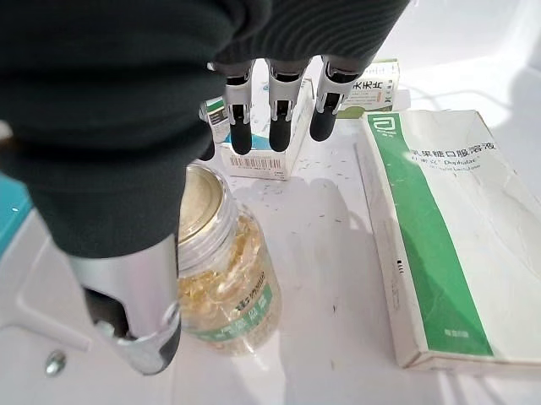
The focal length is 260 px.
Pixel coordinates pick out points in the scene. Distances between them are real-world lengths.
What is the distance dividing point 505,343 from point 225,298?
0.338 feet

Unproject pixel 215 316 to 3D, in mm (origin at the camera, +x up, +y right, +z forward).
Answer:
(-43, -20, 99)

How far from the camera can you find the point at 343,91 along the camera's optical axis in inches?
5.10

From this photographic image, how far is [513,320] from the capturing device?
9.8 cm

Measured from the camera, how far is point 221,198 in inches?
3.42

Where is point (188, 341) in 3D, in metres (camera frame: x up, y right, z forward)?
(-0.075, -0.043, 0.142)

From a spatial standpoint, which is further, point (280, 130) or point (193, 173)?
point (280, 130)

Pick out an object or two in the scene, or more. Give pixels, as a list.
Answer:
- blue-and-white box (263, 148)
- green-and-white box (432, 236)

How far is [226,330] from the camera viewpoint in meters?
0.105

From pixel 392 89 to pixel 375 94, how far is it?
14 millimetres

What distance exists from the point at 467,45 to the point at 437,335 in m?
0.302

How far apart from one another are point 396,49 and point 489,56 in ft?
0.313

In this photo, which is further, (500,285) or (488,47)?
(488,47)

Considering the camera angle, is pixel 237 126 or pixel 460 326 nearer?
pixel 460 326

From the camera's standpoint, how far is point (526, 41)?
10.15 inches

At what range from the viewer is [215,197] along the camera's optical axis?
0.286 feet

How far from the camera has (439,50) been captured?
26.4 centimetres

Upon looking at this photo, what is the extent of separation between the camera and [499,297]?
0.339 feet
